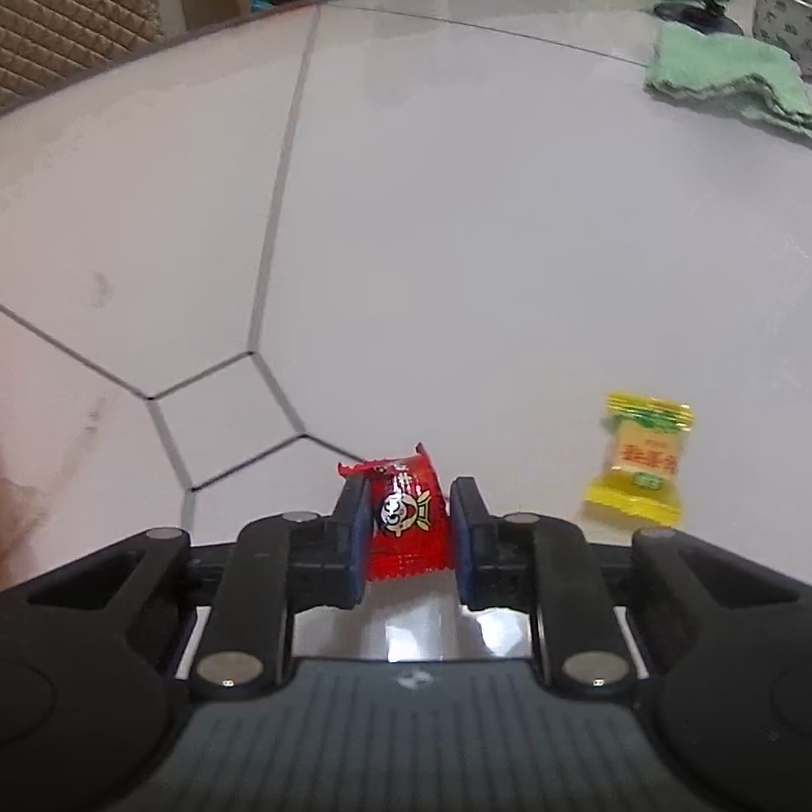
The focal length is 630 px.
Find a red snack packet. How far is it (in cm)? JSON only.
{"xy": [413, 542], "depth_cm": 14.2}
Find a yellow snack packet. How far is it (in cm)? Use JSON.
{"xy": [637, 482], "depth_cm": 18.8}
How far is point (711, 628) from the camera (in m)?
0.063
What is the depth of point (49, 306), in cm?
25.9
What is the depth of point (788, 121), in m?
0.348
